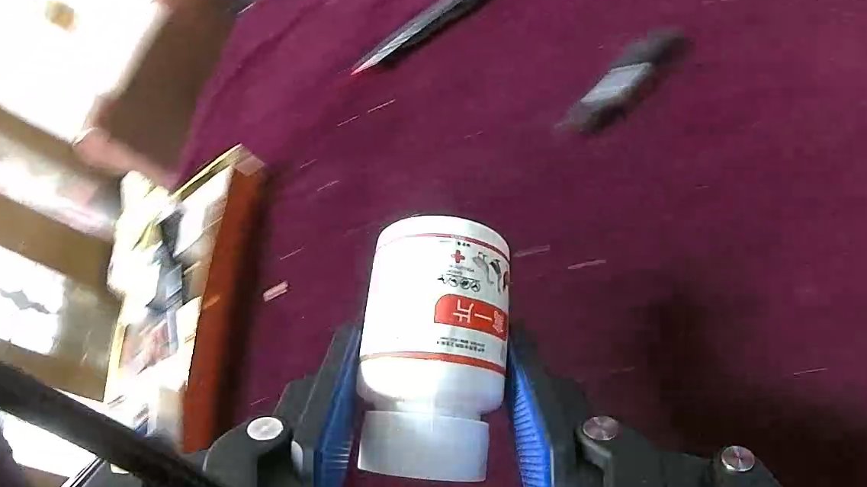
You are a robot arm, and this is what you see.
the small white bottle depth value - 103 mm
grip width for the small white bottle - 35 mm
